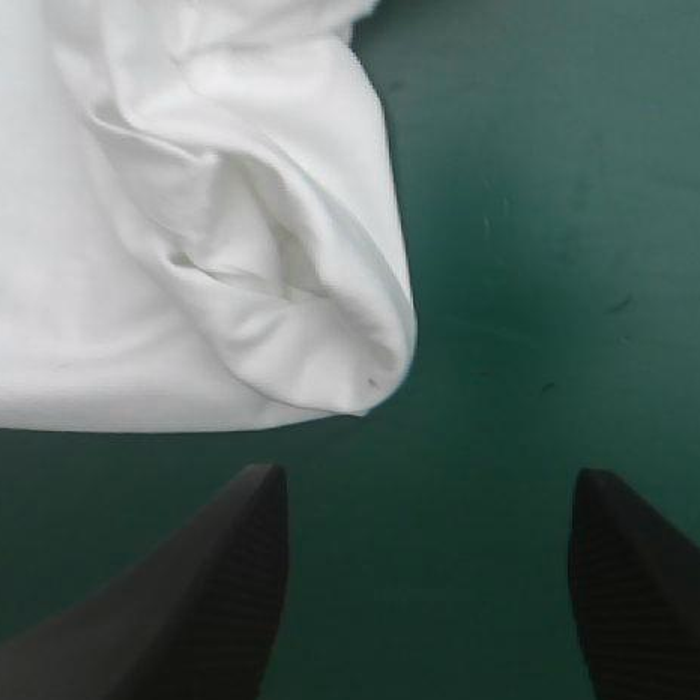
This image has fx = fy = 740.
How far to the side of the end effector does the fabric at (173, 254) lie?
64mm left
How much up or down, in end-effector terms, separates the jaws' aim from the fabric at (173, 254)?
23mm up
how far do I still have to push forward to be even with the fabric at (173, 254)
80mm
